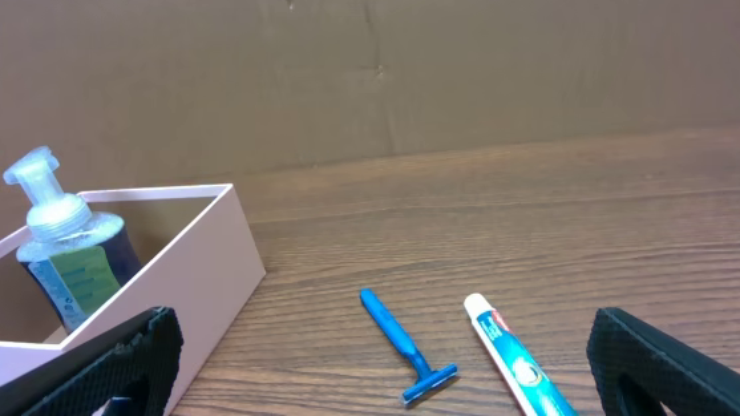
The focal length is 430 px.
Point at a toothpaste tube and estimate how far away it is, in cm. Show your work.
Position in the image: (525, 376)
Edge pixels: (500, 371), (527, 351)
Size in the image = sqrt((527 - 500)**2 + (371 - 351)**2) = 34 px
Actual size ~ 2.1 cm
Distance from the camera = focal length * actual size / size in the image = 430 * 2.1 / 34 = 26.6 cm
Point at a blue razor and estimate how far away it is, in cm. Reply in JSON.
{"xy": [431, 378], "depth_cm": 28.3}
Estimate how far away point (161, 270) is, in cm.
29.5
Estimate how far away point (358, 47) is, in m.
0.579
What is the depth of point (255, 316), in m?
0.381
